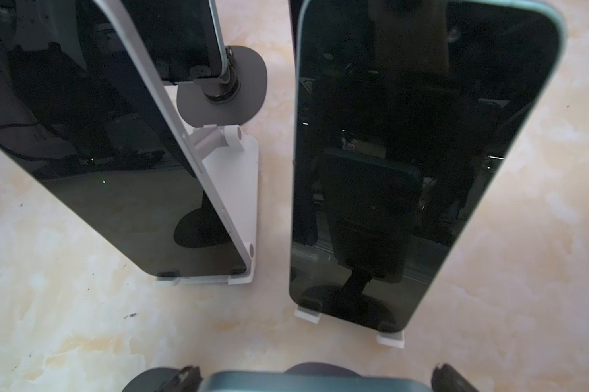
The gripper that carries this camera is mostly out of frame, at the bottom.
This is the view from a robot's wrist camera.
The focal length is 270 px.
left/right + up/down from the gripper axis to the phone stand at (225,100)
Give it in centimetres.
Left: 7.5 centimetres, up: 7.7 centimetres.

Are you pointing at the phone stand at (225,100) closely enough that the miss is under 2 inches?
No.

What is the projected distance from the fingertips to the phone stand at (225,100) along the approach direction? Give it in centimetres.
19.5 centimetres.

